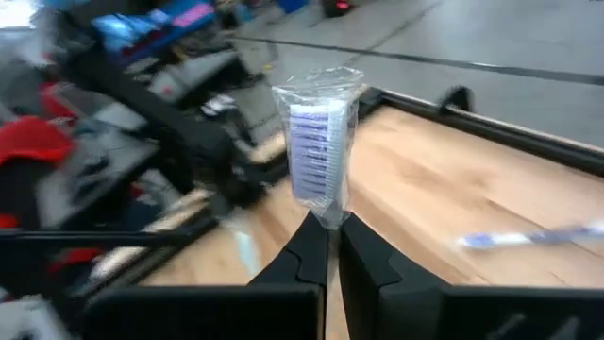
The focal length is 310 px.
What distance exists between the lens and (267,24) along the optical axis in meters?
6.320

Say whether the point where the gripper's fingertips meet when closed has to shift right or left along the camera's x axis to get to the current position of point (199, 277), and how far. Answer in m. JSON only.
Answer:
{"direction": "left", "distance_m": 0.185}

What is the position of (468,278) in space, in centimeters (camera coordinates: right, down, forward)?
(18.3, 11.7, 33.3)

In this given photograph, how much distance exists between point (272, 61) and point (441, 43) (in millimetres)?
2475

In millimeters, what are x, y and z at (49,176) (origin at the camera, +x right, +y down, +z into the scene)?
(-993, 19, 1189)

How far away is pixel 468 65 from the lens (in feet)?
7.391

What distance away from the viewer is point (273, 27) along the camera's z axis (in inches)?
237.26

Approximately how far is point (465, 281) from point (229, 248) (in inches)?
14.55

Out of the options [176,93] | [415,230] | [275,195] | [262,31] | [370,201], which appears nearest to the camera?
[415,230]

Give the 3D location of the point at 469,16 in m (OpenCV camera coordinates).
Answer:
(1.586, -1.466, 2.868)

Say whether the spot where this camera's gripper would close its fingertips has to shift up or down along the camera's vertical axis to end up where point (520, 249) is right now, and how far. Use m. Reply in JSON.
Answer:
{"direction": "down", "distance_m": 0.067}

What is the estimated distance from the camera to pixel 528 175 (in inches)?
15.46

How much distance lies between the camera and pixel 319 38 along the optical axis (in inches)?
172.91

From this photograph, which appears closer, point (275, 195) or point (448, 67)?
point (275, 195)

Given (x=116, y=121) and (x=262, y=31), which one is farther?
(x=262, y=31)

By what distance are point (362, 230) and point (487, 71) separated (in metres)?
2.488

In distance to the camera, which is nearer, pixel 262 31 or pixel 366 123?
pixel 366 123

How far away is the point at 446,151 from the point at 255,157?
420mm

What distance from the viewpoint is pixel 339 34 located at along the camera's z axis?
4.132 meters

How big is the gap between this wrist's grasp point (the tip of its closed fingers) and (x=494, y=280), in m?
0.302

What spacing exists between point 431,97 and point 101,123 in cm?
198.7

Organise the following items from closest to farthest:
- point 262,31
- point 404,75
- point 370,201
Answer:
point 370,201 → point 404,75 → point 262,31

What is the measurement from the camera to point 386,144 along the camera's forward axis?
0.565 metres

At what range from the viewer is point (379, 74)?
276.7cm

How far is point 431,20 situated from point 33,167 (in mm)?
3486

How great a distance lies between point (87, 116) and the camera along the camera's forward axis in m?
2.385

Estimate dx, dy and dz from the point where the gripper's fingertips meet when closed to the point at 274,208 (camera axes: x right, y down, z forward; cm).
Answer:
(-6.3, 5.0, 46.1)
